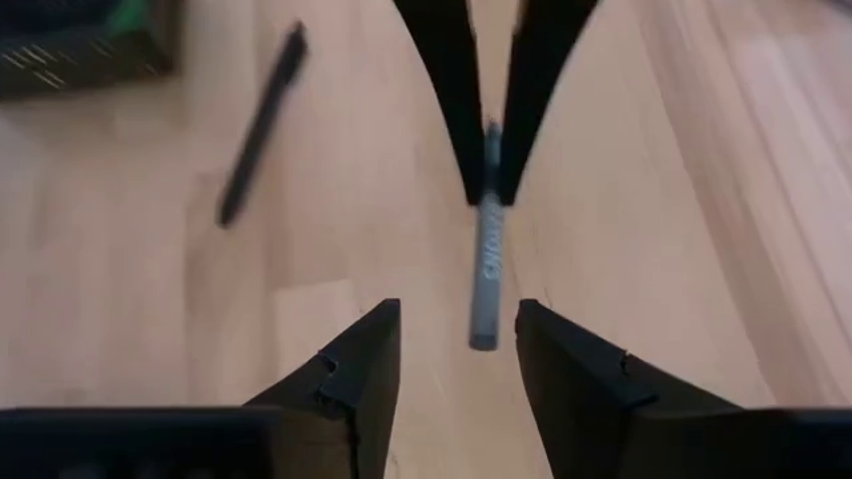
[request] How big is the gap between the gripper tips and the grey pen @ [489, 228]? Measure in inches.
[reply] 1.3
